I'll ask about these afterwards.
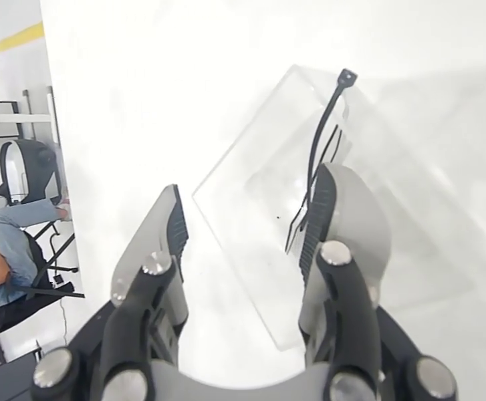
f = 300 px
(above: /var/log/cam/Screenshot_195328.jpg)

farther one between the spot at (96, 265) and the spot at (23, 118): spot at (23, 118)
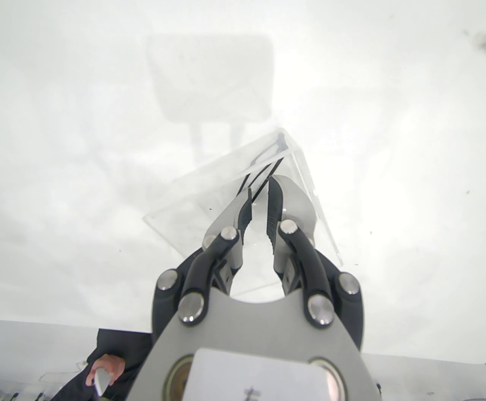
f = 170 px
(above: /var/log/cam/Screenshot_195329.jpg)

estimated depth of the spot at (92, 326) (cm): 25.0
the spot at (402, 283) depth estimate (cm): 19.7
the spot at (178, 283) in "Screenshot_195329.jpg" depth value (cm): 7.0
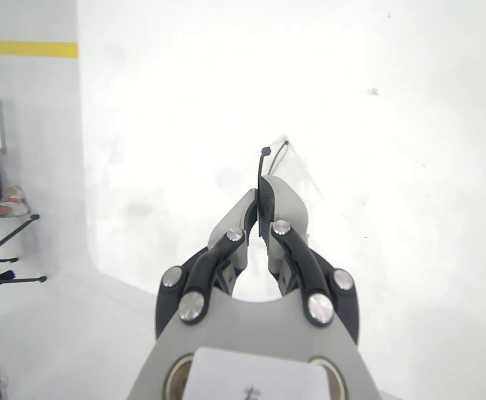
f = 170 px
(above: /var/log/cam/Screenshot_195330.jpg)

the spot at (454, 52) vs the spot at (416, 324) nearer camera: spot at (454, 52)
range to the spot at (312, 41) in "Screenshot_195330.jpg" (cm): 22.0
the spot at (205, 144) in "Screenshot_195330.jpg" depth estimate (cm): 27.9
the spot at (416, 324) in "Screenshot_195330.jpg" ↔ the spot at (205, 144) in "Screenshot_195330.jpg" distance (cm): 39.5
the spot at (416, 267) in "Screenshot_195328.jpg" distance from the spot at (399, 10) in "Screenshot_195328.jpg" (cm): 10.6
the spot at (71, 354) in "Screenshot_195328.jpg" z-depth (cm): 7.2
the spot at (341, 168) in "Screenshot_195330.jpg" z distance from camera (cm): 22.7
